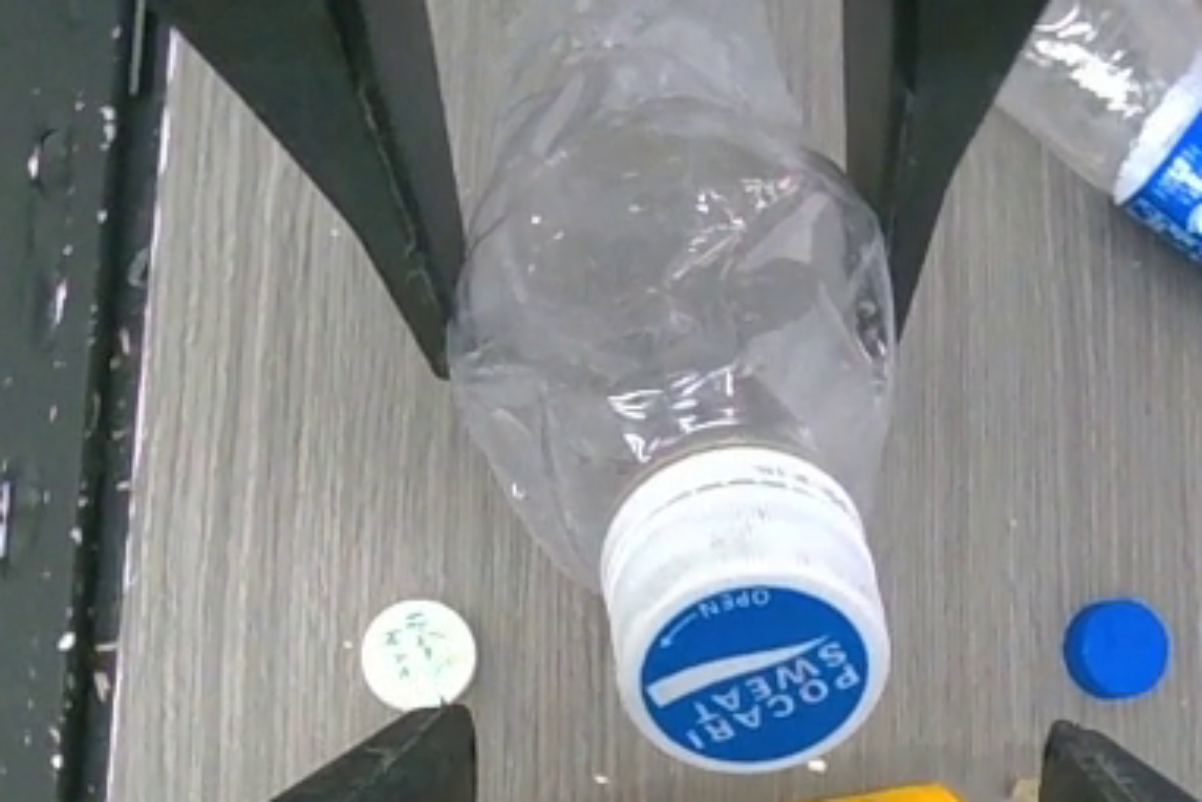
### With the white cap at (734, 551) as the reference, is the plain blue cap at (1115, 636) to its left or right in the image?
right

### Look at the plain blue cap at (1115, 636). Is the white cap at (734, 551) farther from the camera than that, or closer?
closer

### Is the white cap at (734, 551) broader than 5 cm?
no

